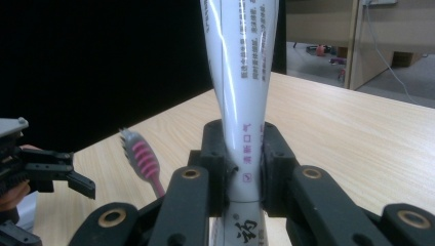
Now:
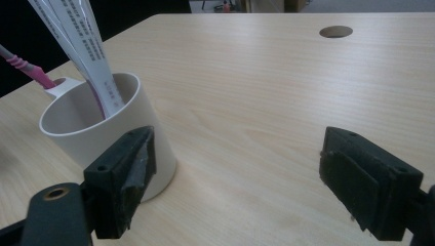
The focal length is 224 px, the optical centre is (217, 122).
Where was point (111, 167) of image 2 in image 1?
on the gripper
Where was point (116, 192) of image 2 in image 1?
on the gripper
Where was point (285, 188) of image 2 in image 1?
out of view
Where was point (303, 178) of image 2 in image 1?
out of view
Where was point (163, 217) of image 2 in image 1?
out of view
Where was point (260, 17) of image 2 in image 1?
[398, 110]
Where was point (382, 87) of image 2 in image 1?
out of view
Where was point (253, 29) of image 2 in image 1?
[391, 128]
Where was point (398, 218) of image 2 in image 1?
on the gripper
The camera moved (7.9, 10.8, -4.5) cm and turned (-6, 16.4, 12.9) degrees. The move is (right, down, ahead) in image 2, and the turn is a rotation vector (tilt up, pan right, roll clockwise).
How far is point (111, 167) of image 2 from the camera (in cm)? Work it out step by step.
In image 1: it moves with the camera, so can't triangulate
Estimated depth ~ 6.5 cm
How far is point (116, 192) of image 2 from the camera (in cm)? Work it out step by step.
In image 1: it moves with the camera, so can't triangulate
Estimated depth ~ 6.5 cm
